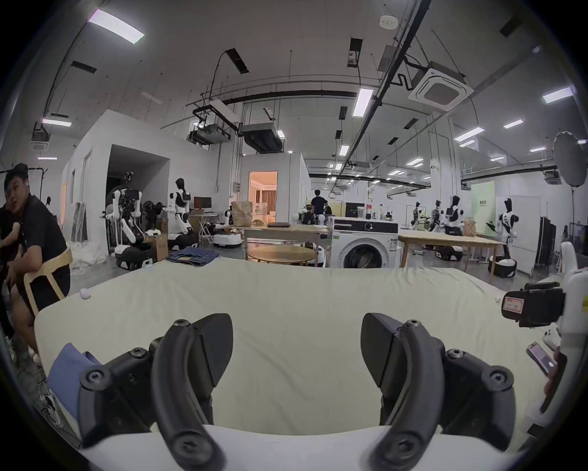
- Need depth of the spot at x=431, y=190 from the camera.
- Somewhere near 5.10 meters.
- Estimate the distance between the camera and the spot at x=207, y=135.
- Close to 4.60 meters.
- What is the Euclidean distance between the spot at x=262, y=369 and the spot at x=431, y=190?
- ~7.38 meters
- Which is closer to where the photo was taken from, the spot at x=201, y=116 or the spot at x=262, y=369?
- It looks like the spot at x=262, y=369 is nearer.
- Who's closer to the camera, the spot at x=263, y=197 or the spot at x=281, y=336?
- Going with the spot at x=281, y=336.
